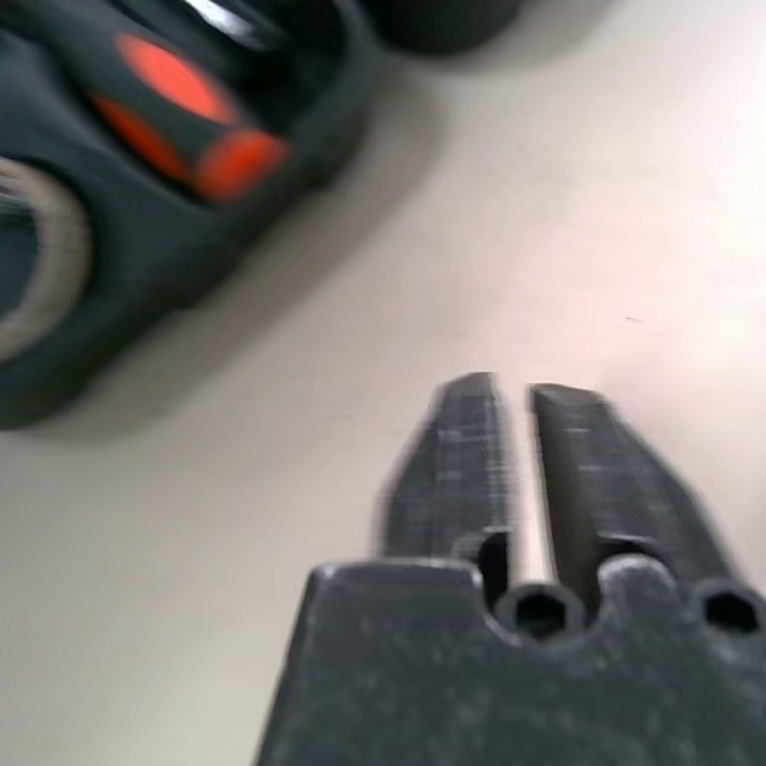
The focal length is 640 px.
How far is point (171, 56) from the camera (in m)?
0.158
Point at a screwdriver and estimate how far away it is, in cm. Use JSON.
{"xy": [182, 120], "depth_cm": 14.9}
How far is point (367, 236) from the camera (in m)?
0.171
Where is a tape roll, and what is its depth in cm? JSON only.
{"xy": [51, 294], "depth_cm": 13.9}
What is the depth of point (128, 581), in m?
0.143
